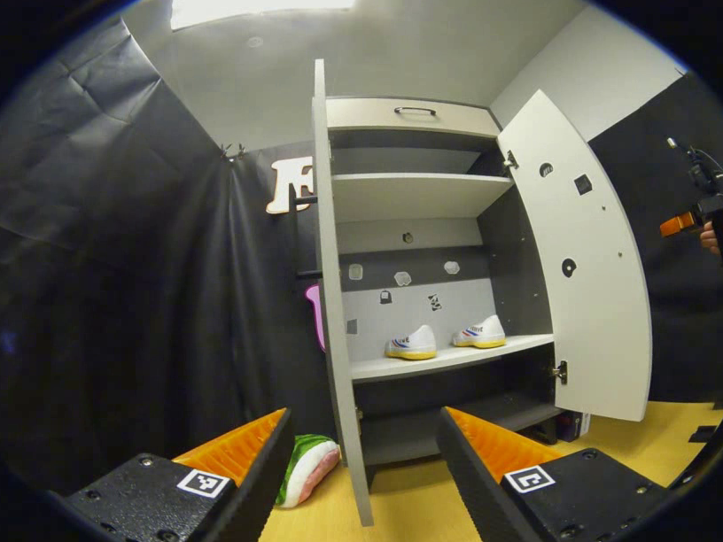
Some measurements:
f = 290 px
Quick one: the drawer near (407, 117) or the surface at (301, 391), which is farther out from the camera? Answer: the surface at (301, 391)
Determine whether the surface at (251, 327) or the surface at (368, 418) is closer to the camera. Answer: the surface at (368, 418)
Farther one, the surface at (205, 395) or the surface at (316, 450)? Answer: the surface at (205, 395)
